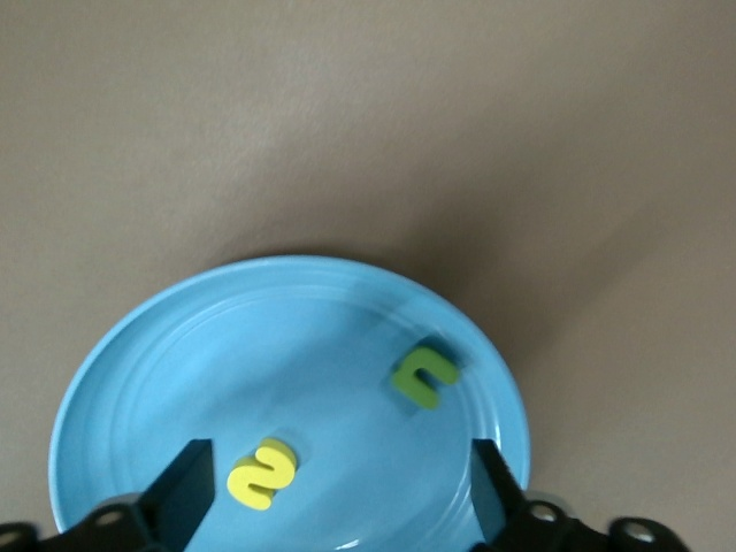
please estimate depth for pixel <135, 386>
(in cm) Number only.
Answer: 18.3
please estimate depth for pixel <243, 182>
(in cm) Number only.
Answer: 18.1
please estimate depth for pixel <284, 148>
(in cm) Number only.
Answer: 17.9
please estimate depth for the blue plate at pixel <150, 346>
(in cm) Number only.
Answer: 17.8
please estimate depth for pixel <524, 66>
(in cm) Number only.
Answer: 18.1
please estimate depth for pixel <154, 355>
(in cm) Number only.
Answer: 18.1
